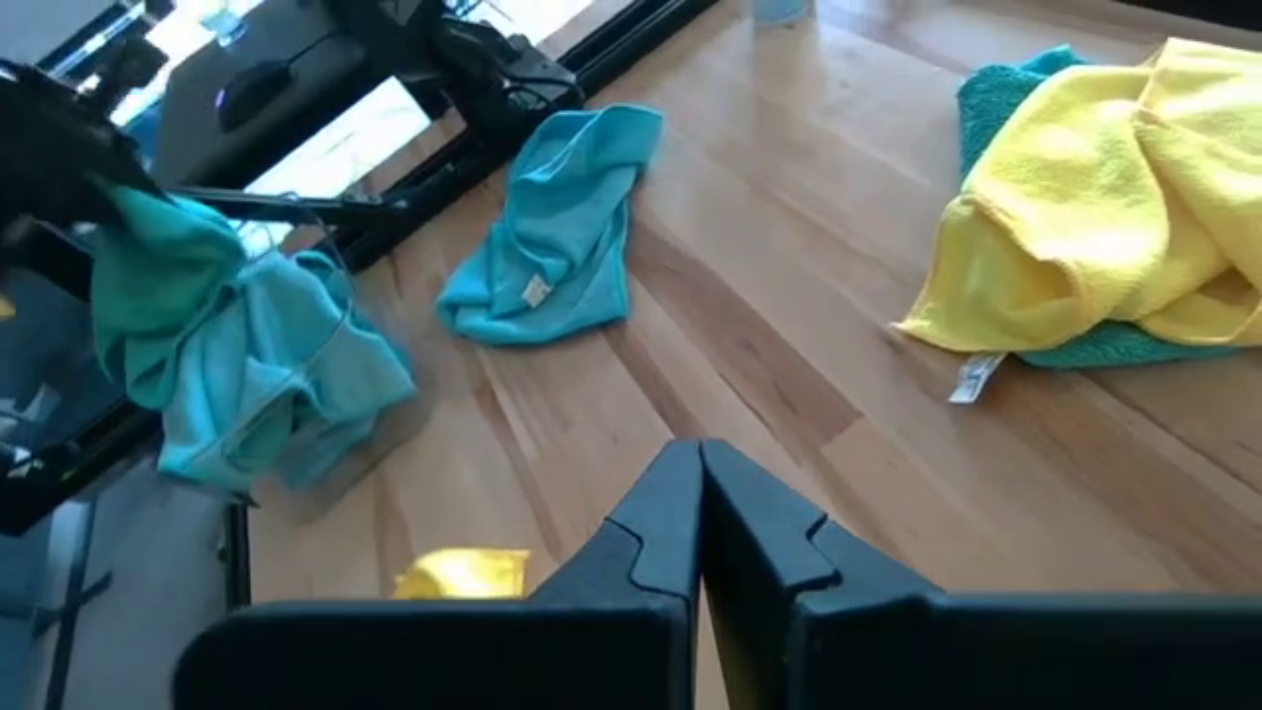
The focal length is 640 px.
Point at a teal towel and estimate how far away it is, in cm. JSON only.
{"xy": [1115, 344], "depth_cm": 29.0}
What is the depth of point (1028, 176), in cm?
32.6
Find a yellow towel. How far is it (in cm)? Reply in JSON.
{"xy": [1101, 225], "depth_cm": 29.2}
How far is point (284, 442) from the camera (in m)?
0.431
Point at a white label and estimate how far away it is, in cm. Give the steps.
Location: (979, 365)
Edge pixels: (955, 403), (988, 354)
Size in the image = √((988 − 955)² + (403 − 354)²) = 59 px
Actual size ≈ 3.0 cm
Depth = focal length × actual size ÷ size in the image = 640 × 3.0 ÷ 59 = 32.5 cm
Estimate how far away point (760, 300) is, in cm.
41.0
